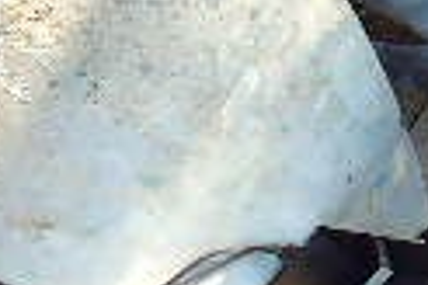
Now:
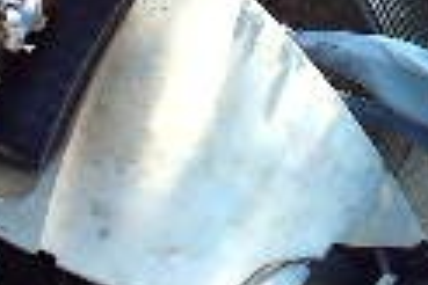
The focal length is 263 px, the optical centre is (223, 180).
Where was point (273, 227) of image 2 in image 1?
[221, 195]
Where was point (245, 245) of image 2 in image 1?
[171, 220]
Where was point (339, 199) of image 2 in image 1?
[333, 159]
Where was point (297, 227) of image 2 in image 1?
[263, 197]
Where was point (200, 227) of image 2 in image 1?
[86, 189]
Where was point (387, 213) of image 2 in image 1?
[398, 188]
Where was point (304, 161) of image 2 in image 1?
[278, 87]
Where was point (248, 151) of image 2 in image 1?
[172, 63]
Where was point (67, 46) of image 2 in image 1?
out of view
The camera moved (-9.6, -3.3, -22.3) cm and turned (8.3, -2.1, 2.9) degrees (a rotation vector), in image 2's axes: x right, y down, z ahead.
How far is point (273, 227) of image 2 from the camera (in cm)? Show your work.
Match in image 1: (221, 195)
Lens distortion: small
With the camera's turn undone = (221, 195) rotated by (-8.3, 2.1, -2.9) degrees = (232, 234)
Disparity in x = 232 - 273 = -41 px
Pixels from centre = 232 - 223 = 9 px
Depth = (focal length * move right - pixels from centre * move ahead) / disparity = (263 * (-9.6) - 9 * (-22.3)) / (-41) = (-2524.8 - (-200.7)) / (-41) = -2324.1 / (-41) = 56.7 cm
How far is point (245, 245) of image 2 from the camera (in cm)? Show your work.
Match in image 1: (171, 220)
Lens distortion: small
With the camera's turn undone = (171, 220) rotated by (-8.3, 2.1, -2.9) degrees = (182, 262)
Disparity in x = 182 - 245 = -63 px
Pixels from centre = 182 - 223 = -41 px
Depth = (focal length * move right - pixels from centre * move ahead) / disparity = (263 * (-9.6) - (-41) * (-22.3)) / (-63) = (-2524.8 - 914.3) / (-63) = -3439.1 / (-63) = 54.6 cm
